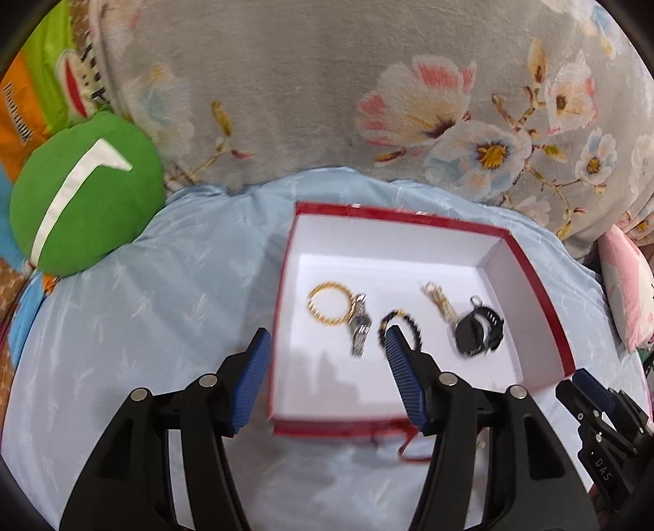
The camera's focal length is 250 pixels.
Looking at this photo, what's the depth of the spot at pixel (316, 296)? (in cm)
31.6 cm
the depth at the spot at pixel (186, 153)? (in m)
0.391 m
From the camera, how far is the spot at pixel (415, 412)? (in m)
0.072 m
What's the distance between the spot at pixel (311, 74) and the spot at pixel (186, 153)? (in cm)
27.5 cm
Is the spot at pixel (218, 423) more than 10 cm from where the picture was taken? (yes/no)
no
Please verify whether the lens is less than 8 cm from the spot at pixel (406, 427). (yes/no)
no
